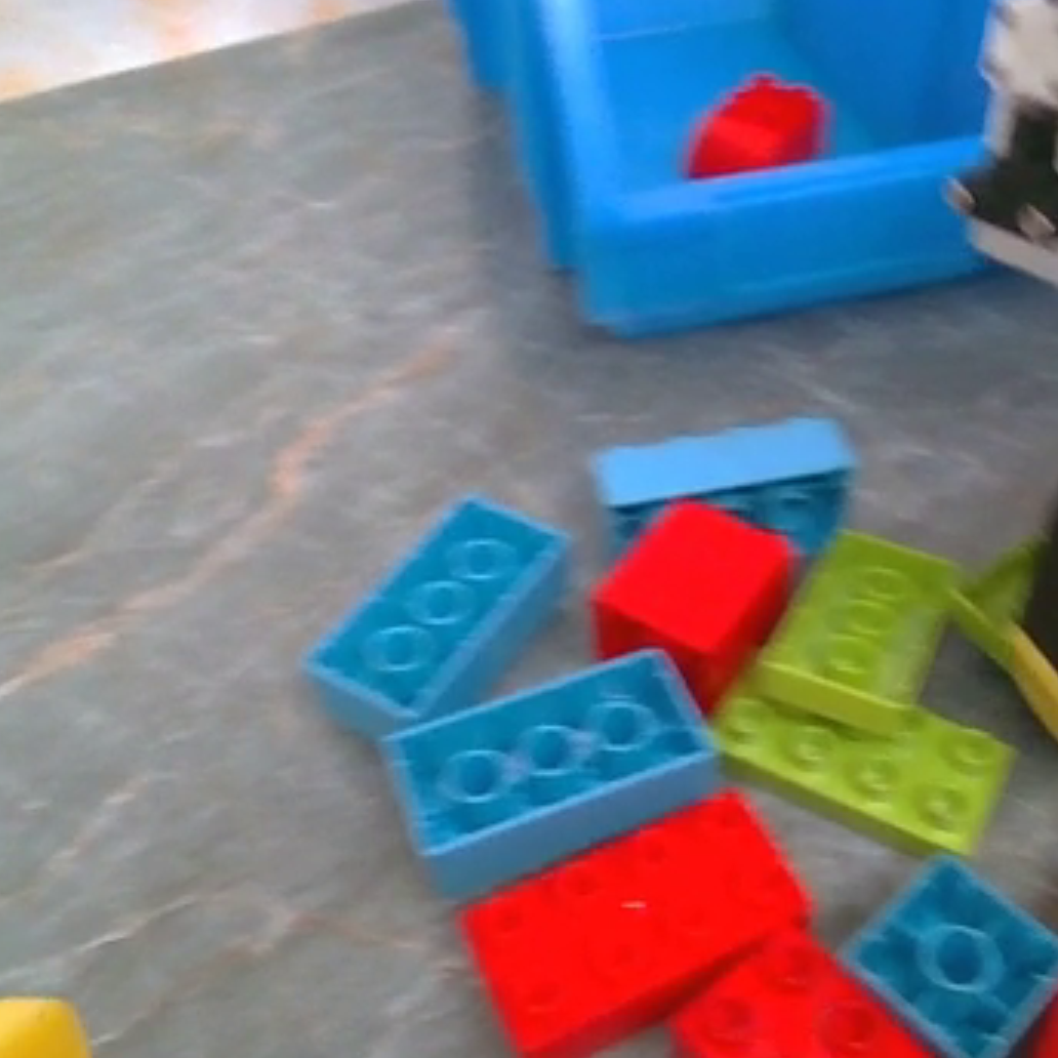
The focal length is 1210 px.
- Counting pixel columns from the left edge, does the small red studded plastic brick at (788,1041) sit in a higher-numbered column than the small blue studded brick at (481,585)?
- yes
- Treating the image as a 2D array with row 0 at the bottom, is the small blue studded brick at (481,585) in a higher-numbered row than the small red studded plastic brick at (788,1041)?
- yes
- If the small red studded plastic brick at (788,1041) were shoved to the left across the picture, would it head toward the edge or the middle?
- the middle
